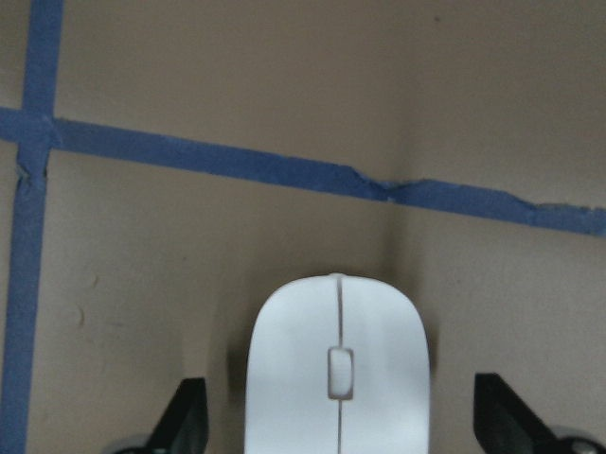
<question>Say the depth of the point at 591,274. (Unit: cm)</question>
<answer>About 15.6 centimeters</answer>
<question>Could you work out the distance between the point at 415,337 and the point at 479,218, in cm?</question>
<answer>About 4.7 centimeters</answer>
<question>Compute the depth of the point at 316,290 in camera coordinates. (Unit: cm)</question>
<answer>About 13.8 centimeters</answer>
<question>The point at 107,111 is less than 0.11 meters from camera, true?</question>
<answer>Nope</answer>
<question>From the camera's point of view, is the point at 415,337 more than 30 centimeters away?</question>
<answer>Nope</answer>
